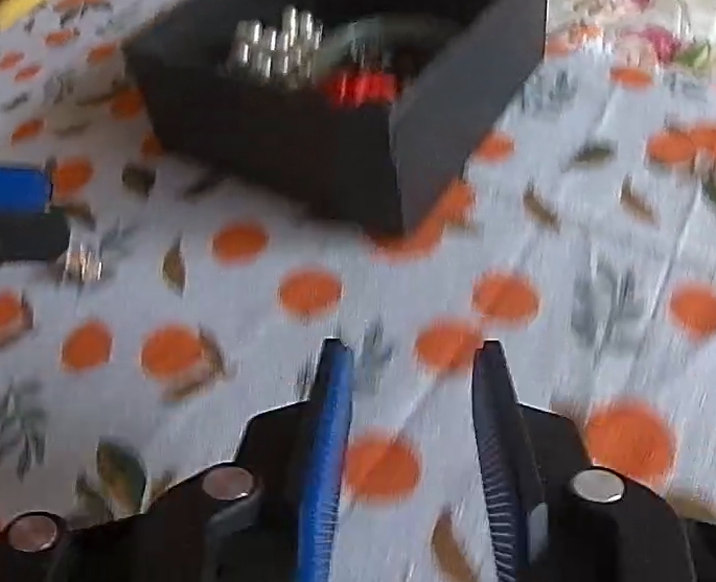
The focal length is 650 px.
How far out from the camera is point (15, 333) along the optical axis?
0.217 metres

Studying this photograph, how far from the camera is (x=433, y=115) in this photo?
0.194m

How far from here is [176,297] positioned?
0.218 meters

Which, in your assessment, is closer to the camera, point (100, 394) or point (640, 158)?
point (100, 394)

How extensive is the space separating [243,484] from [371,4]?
26.5cm

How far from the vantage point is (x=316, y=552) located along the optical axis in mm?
76

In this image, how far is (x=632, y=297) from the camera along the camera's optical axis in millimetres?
190

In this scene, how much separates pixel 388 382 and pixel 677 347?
0.087 meters

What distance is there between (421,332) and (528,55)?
131 mm

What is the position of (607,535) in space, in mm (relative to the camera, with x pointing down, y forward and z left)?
(32, 74, -31)

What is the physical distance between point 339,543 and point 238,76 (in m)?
0.144

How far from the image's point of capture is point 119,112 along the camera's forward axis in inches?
11.66

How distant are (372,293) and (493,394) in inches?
4.04

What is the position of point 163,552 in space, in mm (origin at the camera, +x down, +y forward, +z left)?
(31, 68, 23)

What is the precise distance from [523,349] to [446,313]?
0.027 meters

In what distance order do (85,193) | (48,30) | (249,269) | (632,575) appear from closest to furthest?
(632,575)
(249,269)
(85,193)
(48,30)

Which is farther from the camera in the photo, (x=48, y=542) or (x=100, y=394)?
(x=100, y=394)

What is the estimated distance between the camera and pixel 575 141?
0.238 m

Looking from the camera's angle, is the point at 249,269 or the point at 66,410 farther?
the point at 249,269

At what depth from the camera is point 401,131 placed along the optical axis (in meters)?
0.182

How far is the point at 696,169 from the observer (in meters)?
0.219

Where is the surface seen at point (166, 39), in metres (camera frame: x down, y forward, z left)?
(-0.100, 0.241, 0.080)

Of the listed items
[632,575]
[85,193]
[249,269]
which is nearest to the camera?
[632,575]
